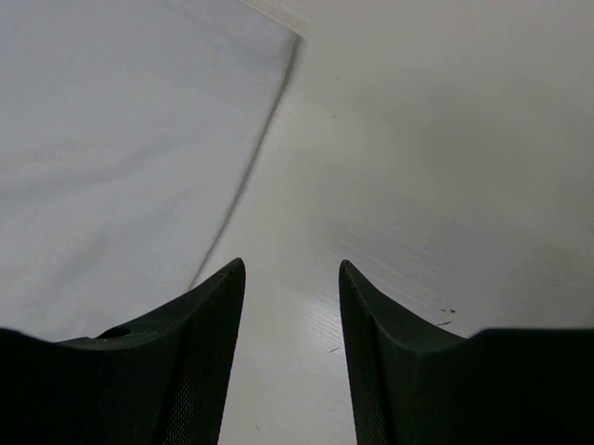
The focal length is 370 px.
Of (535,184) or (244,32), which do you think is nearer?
(244,32)

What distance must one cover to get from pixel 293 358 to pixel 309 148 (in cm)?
15.5

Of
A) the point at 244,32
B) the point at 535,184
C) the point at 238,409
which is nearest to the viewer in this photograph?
the point at 244,32

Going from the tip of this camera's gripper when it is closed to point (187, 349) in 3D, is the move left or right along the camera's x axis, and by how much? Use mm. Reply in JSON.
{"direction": "left", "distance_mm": 19}

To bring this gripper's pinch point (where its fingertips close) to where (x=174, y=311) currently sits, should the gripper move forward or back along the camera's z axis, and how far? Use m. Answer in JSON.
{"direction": "back", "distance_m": 0.059}

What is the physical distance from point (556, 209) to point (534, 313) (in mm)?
76

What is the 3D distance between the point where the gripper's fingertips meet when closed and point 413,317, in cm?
6.9

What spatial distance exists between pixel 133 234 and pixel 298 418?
0.191 meters

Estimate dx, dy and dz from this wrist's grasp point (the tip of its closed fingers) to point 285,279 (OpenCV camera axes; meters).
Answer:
(-0.008, 0.023, 0.105)

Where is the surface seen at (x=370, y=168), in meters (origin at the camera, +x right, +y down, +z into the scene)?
(0.041, -0.033, 0.231)

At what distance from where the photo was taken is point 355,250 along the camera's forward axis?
0.247m

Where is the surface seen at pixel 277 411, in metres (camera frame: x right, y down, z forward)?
(-0.022, 0.152, 0.287)

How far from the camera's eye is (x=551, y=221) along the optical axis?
0.778 feet

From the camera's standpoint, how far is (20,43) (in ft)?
0.706

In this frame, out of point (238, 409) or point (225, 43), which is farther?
point (238, 409)

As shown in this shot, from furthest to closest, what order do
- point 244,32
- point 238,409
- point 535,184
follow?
1. point 238,409
2. point 535,184
3. point 244,32

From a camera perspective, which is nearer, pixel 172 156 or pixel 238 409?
pixel 172 156

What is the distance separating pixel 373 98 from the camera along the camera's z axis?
8.61 inches

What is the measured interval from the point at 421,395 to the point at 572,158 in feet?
0.782

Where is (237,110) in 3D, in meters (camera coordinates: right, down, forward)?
(-0.042, -0.067, 0.223)

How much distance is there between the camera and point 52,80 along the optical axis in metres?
0.221

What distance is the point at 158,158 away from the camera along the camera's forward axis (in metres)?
0.232

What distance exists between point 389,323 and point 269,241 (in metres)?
0.169

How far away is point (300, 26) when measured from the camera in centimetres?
20.9

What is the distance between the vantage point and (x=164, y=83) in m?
0.219

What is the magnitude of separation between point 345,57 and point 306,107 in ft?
0.119

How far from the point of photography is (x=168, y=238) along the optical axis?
0.247 meters
